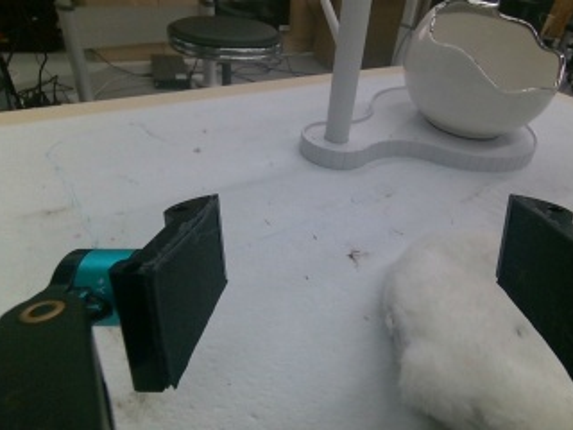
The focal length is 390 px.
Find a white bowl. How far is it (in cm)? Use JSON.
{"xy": [482, 94], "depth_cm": 31.1}
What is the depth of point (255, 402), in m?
0.153
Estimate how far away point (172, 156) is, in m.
0.290
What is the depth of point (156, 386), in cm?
7.2
